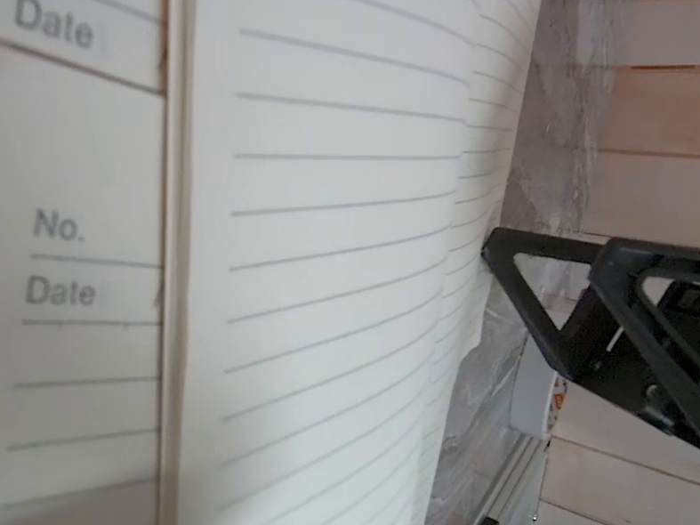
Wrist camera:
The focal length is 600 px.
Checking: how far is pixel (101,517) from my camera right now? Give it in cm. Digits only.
8.7
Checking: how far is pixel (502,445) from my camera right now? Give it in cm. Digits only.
47.1
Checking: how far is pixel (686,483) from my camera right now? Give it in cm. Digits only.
62.3
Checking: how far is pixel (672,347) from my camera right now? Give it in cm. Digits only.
22.2
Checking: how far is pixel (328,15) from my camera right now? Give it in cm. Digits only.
10.6
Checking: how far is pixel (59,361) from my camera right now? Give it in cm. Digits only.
7.7
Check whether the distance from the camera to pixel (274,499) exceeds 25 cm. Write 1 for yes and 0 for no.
0
